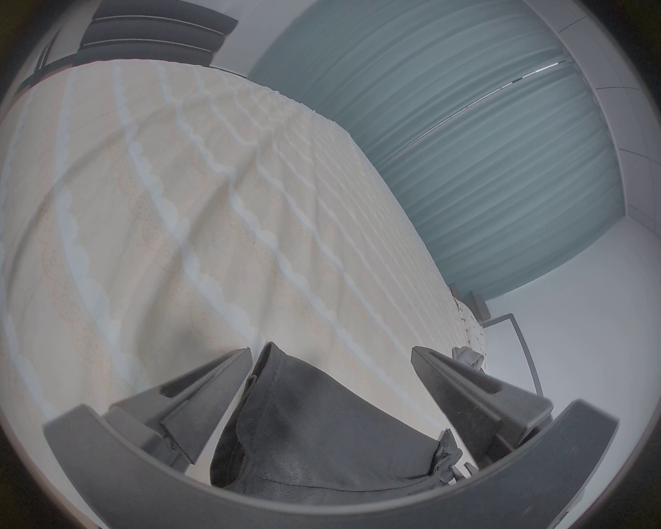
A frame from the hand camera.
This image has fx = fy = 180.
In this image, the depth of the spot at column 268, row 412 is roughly 9.4 centimeters.
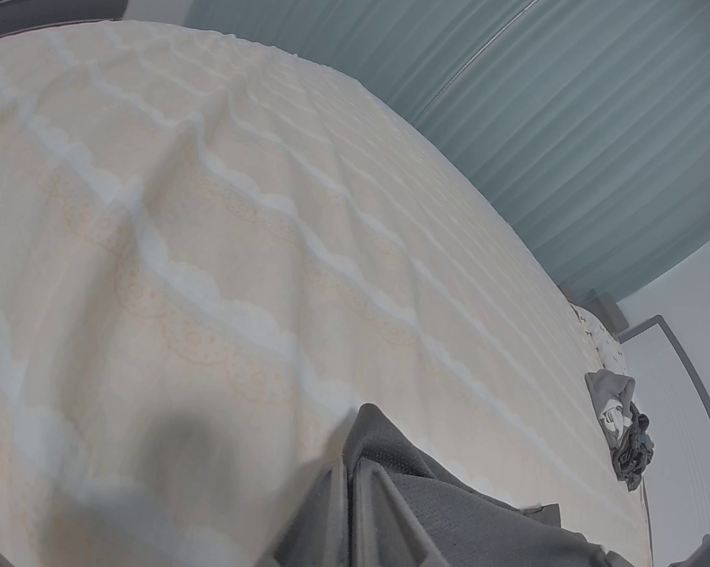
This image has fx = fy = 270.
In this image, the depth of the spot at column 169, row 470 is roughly 5.4 centimeters.
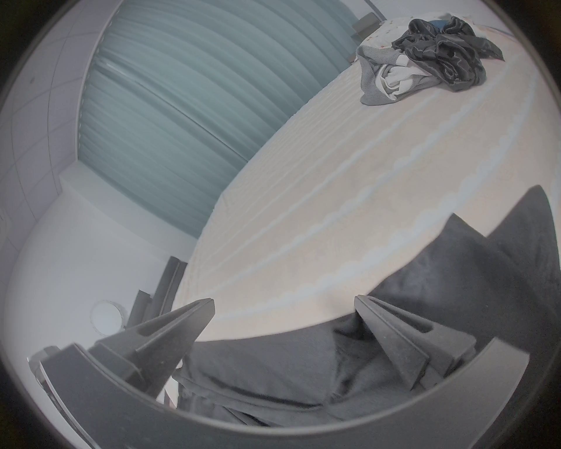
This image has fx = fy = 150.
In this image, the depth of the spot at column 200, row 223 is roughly 210.3 centimeters.
